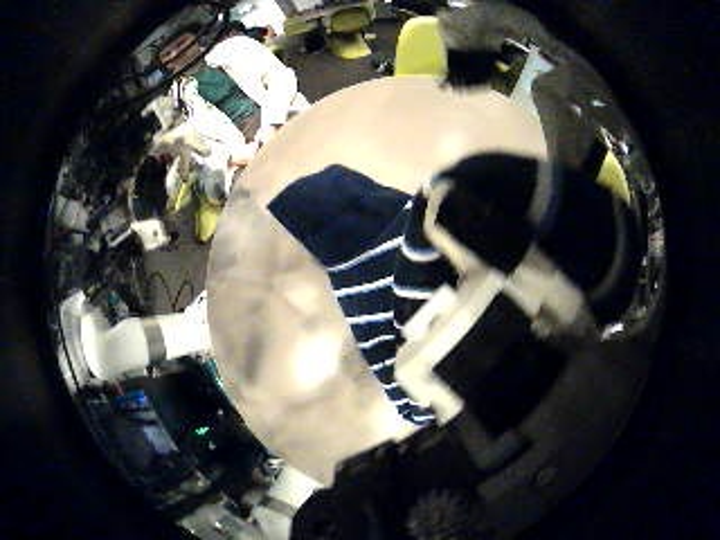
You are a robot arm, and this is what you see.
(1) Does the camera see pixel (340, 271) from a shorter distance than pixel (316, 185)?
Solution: No
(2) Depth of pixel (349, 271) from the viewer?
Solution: It's 0.155 meters away.
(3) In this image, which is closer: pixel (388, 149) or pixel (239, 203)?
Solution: Looks like pixel (388, 149).
